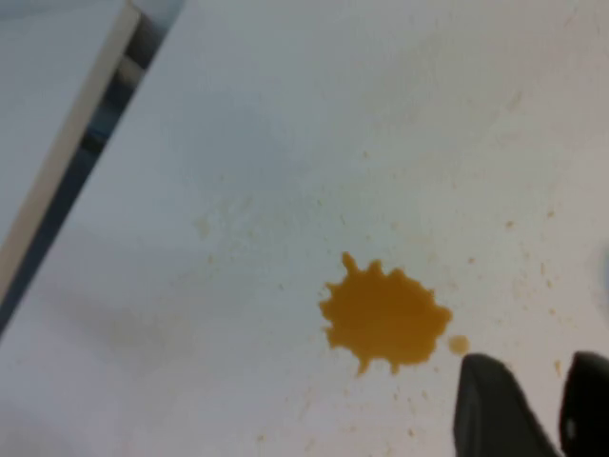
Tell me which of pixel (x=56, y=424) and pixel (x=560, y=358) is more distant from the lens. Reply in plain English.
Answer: It's pixel (x=56, y=424).
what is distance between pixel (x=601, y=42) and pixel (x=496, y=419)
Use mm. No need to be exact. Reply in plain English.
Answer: That's roughly 367 mm.
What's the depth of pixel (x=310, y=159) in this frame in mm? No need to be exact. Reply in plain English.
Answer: I'd estimate 466 mm.
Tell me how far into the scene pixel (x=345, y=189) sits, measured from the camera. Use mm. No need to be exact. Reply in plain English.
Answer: Approximately 439 mm.
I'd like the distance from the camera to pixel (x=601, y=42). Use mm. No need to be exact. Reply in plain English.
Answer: Roughly 375 mm.
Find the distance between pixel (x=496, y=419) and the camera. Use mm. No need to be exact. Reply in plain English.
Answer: 86 mm from the camera.
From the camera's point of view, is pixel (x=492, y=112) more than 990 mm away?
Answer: Nope.
